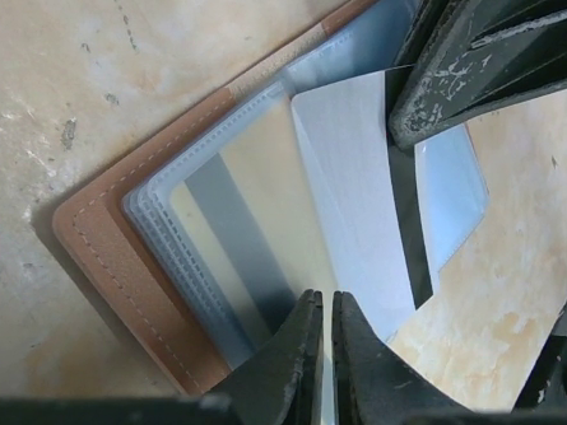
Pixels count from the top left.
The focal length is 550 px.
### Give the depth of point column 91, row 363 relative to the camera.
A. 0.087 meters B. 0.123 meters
B.

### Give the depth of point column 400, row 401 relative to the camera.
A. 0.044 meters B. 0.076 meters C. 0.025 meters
B.

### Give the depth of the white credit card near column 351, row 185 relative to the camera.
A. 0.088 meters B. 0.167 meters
B.

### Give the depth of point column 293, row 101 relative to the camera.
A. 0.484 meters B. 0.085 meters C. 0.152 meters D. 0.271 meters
C.

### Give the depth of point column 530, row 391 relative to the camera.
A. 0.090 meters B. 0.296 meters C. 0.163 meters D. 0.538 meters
B.

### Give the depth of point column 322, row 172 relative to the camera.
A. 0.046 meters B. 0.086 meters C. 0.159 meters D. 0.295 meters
C.

